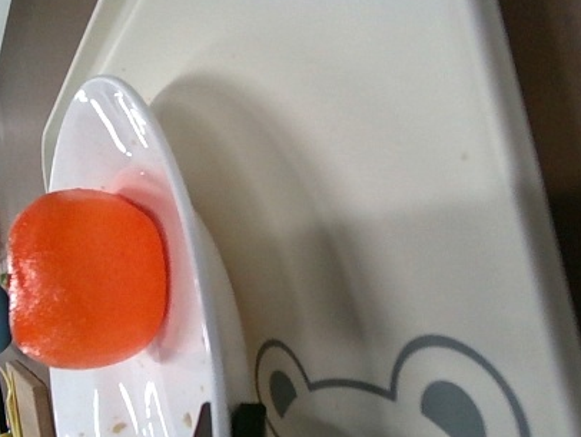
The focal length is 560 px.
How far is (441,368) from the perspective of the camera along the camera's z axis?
0.118 meters

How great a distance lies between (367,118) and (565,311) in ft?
0.196

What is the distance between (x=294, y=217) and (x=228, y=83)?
54 millimetres

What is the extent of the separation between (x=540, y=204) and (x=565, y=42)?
0.088 feet

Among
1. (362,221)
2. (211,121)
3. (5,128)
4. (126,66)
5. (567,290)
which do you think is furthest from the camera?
(5,128)

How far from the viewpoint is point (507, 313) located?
10.3 cm

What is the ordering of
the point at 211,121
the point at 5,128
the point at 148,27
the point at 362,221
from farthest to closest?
the point at 5,128, the point at 148,27, the point at 211,121, the point at 362,221

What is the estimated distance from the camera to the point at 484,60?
3.87 inches

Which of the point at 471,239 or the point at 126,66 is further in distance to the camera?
the point at 126,66

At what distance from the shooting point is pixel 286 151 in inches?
6.21

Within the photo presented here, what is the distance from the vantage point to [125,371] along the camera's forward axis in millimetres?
259

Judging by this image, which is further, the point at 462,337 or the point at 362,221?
the point at 362,221

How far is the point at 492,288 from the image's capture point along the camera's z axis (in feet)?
0.343

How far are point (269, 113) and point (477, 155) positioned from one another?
7.4 centimetres

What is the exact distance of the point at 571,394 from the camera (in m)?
0.092

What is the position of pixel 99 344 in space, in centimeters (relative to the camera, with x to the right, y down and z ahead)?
(-7.2, 4.7, 20.4)

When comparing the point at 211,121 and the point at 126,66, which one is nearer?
the point at 211,121

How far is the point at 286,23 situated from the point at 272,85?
1.8 cm

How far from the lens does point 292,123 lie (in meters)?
0.154

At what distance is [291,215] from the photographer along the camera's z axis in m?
0.159

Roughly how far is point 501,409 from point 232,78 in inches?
4.91

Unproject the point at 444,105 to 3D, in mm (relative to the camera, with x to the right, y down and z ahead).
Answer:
(30, -22, 110)

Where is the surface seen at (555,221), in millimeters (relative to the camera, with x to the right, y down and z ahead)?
(46, 1, 97)
